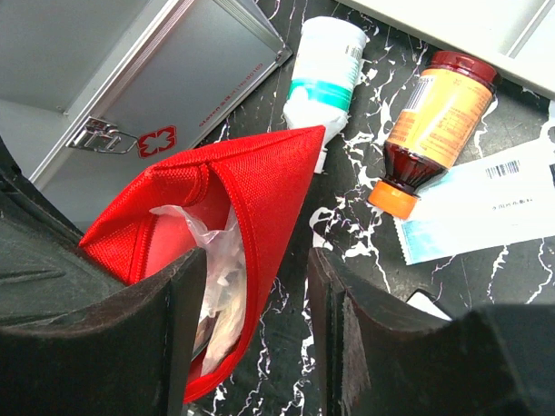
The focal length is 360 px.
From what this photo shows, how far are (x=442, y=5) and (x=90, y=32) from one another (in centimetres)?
31.2

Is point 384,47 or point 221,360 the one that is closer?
point 221,360

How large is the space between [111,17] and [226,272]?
0.31 metres

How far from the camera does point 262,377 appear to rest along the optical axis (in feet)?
1.00

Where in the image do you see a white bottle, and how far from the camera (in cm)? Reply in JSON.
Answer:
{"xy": [326, 74], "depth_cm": 23.4}

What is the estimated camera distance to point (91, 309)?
0.08 m

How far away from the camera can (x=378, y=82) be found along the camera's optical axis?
0.26 m

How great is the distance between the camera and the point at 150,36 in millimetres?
199

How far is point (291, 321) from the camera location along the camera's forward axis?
293 mm

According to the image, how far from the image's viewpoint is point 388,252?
25.9 centimetres

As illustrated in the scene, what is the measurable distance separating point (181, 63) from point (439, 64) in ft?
0.52

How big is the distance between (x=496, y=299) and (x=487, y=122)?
0.12m

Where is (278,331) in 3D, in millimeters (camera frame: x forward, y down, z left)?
(299, 104, -1)

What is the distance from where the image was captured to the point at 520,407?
0.102 ft

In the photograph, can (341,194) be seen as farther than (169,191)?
Yes

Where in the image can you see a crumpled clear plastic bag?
[216,261]

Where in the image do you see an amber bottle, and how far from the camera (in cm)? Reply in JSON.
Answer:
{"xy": [439, 109], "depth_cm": 20.4}

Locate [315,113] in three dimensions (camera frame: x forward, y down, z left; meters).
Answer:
(0.238, -0.063, -0.025)

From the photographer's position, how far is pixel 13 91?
35.2cm

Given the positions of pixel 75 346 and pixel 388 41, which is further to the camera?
pixel 388 41
